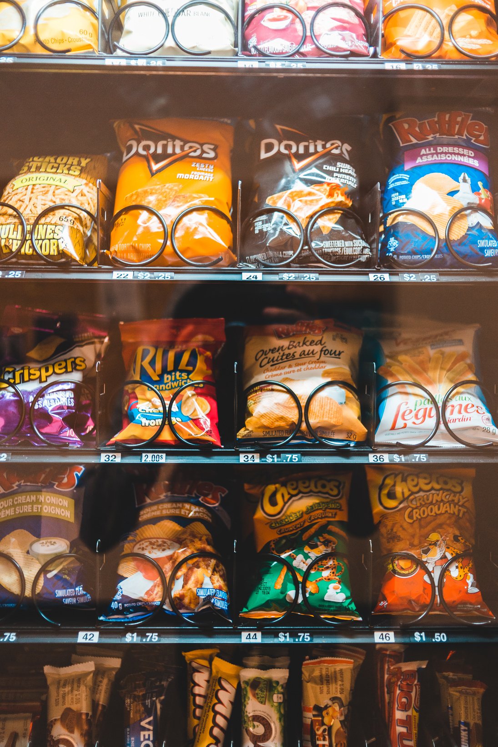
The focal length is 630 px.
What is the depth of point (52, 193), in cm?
79.2
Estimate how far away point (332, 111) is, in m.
0.836
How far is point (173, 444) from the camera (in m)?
0.780
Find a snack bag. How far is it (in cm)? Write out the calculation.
Pixel: (426, 538)
Edge pixels: (413, 469), (440, 613)
Apparent size = √((440 − 413)² + (613 − 469)²) = 147 px
Actual size ≈ 19.0 cm
Distance = focal length × actual size ÷ apparent size = 630 × 19.0 ÷ 147 = 81.4 cm
